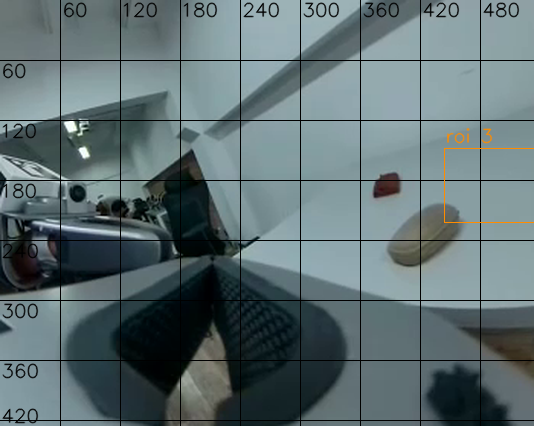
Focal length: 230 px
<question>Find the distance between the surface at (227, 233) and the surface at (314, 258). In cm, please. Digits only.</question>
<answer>229.6</answer>
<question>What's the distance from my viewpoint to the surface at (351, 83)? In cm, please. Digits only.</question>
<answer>111.0</answer>
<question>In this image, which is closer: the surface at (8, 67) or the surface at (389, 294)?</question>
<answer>surface at (389, 294)</answer>
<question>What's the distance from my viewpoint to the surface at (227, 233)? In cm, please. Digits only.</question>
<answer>280.9</answer>
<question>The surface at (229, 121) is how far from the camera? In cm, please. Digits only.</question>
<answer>201.4</answer>
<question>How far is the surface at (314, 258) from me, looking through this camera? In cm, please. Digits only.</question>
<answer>59.1</answer>
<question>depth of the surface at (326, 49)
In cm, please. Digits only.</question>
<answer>106.9</answer>
